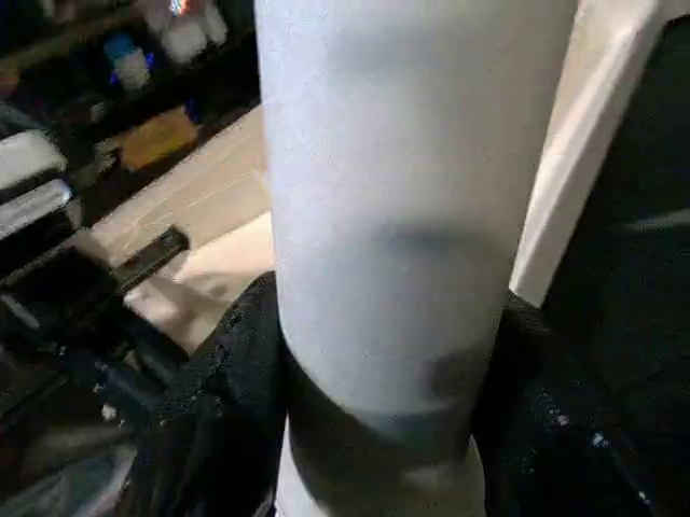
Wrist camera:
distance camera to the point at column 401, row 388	6.8 cm
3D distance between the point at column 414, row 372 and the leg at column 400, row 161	3.3 cm
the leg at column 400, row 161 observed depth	5.1 cm
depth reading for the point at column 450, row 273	5.8 cm
